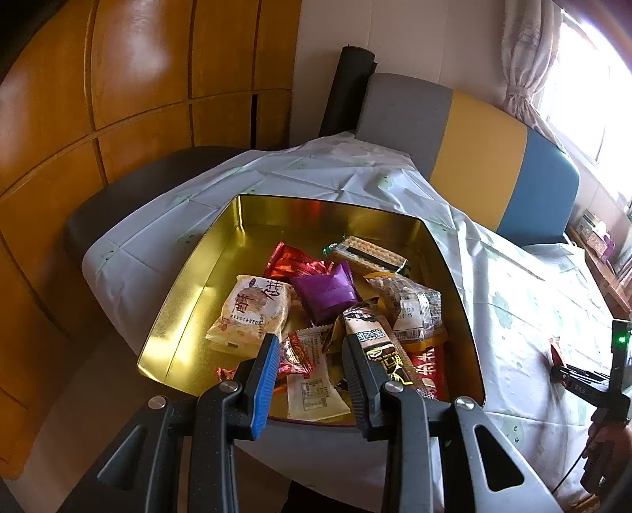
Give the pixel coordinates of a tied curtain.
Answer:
[525, 63]

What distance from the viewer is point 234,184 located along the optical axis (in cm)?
45.7

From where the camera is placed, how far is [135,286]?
0.835 ft

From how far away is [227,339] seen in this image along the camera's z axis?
207 mm

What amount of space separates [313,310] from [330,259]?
0.314 ft

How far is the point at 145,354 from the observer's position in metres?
0.151

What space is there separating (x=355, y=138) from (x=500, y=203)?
2.320 feet

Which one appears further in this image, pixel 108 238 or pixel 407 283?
pixel 108 238

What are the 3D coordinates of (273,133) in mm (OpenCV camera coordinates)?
(-210, -807, 1193)

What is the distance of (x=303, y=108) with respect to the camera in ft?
3.984

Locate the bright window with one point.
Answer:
(581,83)

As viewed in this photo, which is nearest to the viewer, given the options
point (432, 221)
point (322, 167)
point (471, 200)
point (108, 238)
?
point (108, 238)

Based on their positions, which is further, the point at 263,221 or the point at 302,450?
the point at 263,221

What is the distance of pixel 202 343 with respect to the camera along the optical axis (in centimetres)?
21.4

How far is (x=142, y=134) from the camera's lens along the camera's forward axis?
538 millimetres

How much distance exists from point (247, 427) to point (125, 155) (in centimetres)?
82.7

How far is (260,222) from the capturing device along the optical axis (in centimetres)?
35.1

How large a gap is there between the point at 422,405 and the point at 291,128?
5.263 ft

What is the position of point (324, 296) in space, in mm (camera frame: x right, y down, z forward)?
(13, 20, 233)
